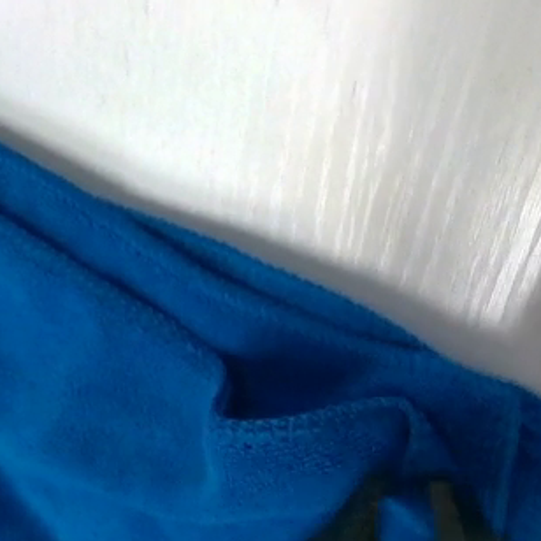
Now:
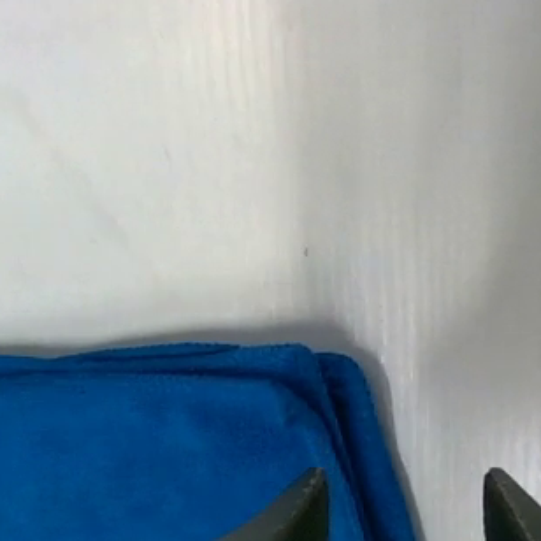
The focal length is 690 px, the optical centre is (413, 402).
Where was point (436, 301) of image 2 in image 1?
out of view
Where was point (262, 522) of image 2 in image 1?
on the gripper
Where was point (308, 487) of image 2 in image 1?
on the gripper
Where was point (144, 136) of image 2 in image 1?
out of view
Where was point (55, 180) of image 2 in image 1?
out of view
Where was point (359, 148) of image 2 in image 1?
out of view
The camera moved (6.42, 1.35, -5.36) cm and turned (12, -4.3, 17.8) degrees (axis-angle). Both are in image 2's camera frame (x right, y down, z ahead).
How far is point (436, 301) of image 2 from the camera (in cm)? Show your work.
In image 1: out of view, so can't triangulate
Estimated depth ≈ 17.8 cm
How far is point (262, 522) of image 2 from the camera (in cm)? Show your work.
In image 1: it moves with the camera, so can't triangulate
Estimated depth ≈ 11.1 cm
